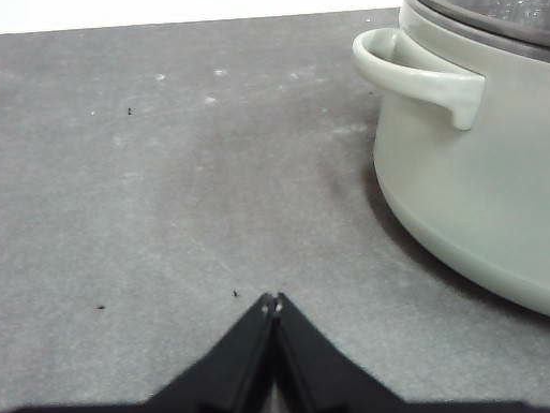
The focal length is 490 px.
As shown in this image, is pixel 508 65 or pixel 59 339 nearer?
pixel 508 65

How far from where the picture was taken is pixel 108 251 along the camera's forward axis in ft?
0.98

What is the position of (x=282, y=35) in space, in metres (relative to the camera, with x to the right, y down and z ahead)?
(0.010, -0.221, 0.634)

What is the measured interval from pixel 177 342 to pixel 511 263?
164 mm

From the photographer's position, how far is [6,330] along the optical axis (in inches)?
9.91

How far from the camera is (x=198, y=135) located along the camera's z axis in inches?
16.54

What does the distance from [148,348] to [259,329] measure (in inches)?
6.09

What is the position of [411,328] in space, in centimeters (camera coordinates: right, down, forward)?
(6.9, 6.2, 24.7)

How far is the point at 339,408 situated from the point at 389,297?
0.692ft

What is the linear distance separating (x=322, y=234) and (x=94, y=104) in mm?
286

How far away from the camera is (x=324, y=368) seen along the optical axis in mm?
89

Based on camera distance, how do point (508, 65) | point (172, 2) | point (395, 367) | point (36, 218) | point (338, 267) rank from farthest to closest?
point (172, 2) → point (36, 218) → point (338, 267) → point (395, 367) → point (508, 65)

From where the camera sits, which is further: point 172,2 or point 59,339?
point 172,2

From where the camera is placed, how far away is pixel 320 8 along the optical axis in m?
0.73

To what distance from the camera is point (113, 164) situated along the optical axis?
384 mm

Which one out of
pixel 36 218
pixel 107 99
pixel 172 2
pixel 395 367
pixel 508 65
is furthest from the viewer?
pixel 172 2

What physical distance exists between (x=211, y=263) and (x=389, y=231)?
0.12 m

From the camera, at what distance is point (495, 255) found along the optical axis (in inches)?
9.00

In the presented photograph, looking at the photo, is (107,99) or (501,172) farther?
(107,99)

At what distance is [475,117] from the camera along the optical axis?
212mm

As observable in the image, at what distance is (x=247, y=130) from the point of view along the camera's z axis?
42.6cm

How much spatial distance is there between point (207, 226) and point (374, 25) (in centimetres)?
46.7

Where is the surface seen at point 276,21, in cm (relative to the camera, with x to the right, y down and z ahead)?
(0.1, -26.0, 69.0)
